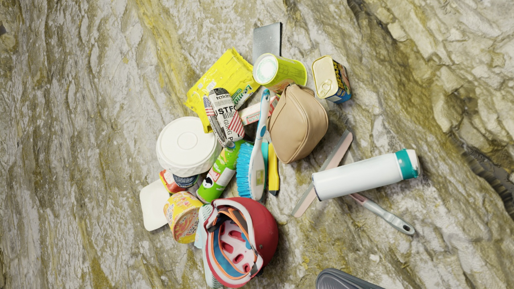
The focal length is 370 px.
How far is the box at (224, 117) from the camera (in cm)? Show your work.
Edges: (212, 89), (235, 141)
Actual span across the line of sight ~ 16.0 cm
Apparent span = sqrt((235 - 212)**2 + (141 - 89)**2) = 57 px
Depth = focal length * actual span / apparent span = 370 * 16.0 / 57 = 103.9 cm
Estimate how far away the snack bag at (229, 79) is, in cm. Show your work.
Edges: (248, 63), (197, 116)
Actual span across the line of sight ~ 22.2 cm
Apparent span = sqrt((248 - 197)**2 + (116 - 63)**2) = 74 px
Depth = focal length * actual span / apparent span = 370 * 22.2 / 74 = 111.0 cm
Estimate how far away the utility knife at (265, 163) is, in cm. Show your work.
Edges: (265, 139), (262, 203)
Actual span across the line of sight ~ 18.0 cm
Apparent span = sqrt((265 - 262)**2 + (203 - 139)**2) = 64 px
Depth = focal length * actual span / apparent span = 370 * 18.0 / 64 = 104.1 cm
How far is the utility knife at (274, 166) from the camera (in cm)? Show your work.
Edges: (272, 142), (271, 194)
Actual span across the line of sight ~ 14.4 cm
Apparent span = sqrt((272 - 271)**2 + (194 - 142)**2) = 52 px
Depth = focal length * actual span / apparent span = 370 * 14.4 / 52 = 102.5 cm
